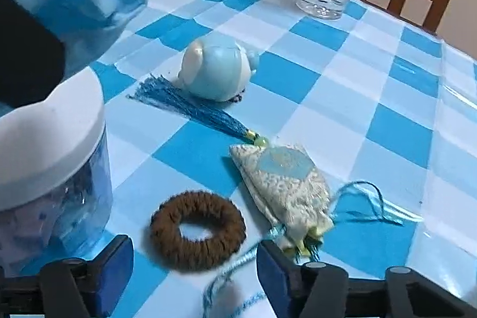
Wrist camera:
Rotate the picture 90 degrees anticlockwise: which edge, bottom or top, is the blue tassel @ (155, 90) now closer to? Bottom.
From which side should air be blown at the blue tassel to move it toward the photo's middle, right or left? Left.
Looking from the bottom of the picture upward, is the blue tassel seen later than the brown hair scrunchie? Yes.
